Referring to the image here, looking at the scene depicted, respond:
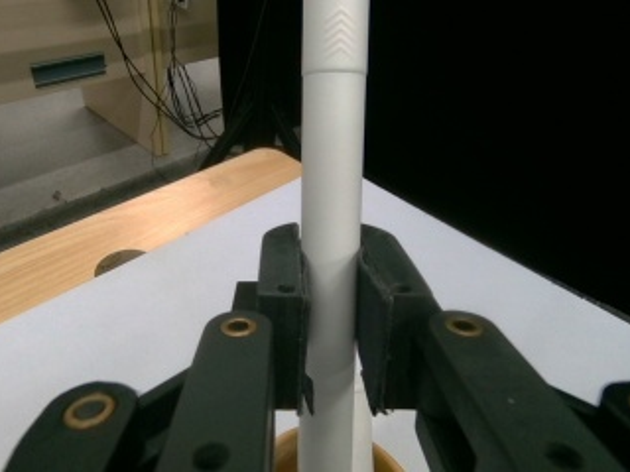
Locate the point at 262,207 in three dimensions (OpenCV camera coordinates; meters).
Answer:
(-0.051, -0.028, 0.410)

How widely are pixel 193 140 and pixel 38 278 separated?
4.780ft

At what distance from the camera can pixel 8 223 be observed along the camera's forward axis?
1195mm

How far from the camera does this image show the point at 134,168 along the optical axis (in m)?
1.497

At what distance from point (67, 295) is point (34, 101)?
6.384 feet

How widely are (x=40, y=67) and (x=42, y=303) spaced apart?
3.927 feet

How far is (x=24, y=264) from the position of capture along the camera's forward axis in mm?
337

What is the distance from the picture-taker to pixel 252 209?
1.325 ft

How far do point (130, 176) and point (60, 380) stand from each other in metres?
1.345

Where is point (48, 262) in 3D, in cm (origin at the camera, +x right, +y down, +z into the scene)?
(-22.5, 2.2, 34.2)

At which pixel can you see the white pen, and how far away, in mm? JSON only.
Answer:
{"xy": [331, 197], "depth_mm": 89}

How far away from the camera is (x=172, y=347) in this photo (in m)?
0.276

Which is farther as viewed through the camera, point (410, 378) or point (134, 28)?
point (134, 28)

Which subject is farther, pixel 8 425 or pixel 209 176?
pixel 209 176

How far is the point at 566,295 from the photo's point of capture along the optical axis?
373mm

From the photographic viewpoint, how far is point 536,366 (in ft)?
1.022

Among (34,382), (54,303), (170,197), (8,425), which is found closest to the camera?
(8,425)

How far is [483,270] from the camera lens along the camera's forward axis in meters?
0.385
